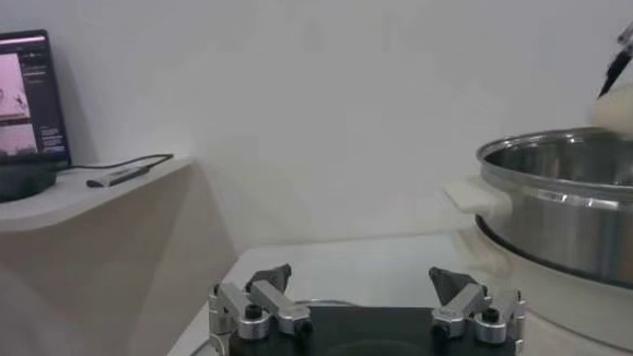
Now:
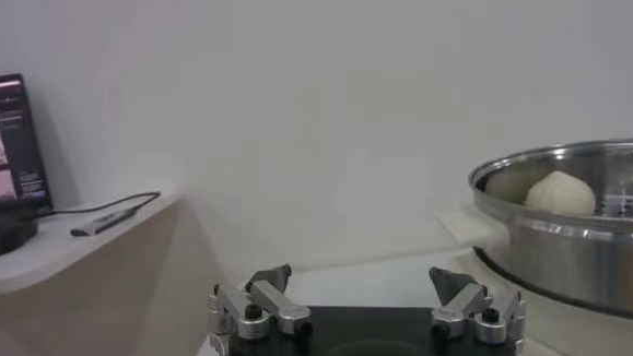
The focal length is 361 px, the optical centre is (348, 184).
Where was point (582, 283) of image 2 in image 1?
[583, 252]
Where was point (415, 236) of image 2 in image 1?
[422, 216]
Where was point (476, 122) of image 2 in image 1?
[491, 106]
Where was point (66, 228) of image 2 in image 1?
[82, 180]
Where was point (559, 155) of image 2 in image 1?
[572, 138]
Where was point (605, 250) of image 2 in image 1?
[609, 219]
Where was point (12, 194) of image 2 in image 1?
[33, 148]
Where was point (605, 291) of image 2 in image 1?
[606, 261]
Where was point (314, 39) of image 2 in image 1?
[334, 11]
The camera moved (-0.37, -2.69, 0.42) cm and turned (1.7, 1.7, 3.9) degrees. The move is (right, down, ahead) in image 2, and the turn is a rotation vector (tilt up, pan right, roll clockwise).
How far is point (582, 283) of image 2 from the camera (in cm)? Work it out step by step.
In image 1: (583, 252)
Lens distortion: small
Corrected for the turn = (583, 252) rotated by (-1.7, -1.7, -3.9) degrees = (574, 246)
Parallax in y = 246 - 283 = -37 px
Pixels from centre = 246 - 184 = 62 px
Depth = (focal length * move down - pixels from centre * move ahead) / parallax = (361 * (-2.69) - 62 * 0.42) / (-37) = (-971.09 - 26.04) / (-37) = -997.13 / (-37) = 26.9 cm
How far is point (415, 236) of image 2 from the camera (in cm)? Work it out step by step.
In image 1: (422, 216)
Lens distortion: small
Corrected for the turn = (422, 216) rotated by (-1.7, -1.7, -3.9) degrees = (413, 222)
Parallax in y = 222 - 236 = -14 px
Pixels from centre = 222 - 184 = 38 px
Depth = (focal length * move down - pixels from centre * move ahead) / parallax = (361 * (-2.69) - 38 * 0.42) / (-14) = (-971.09 - 15.96) / (-14) = -987.05 / (-14) = 70.5 cm
